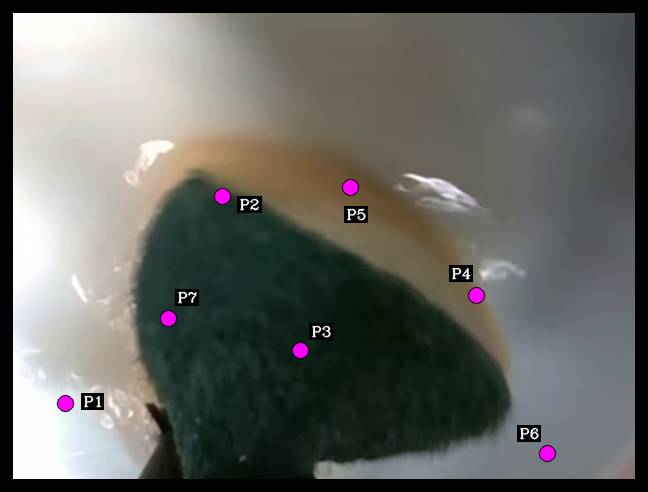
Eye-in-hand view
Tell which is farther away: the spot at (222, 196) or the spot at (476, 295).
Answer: The spot at (476, 295).
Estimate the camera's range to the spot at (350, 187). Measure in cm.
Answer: 7.7 cm.
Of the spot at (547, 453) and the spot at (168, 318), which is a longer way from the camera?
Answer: The spot at (547, 453).
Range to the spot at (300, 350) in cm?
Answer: 7.0 cm.
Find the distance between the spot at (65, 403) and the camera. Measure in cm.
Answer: 7.7 cm.
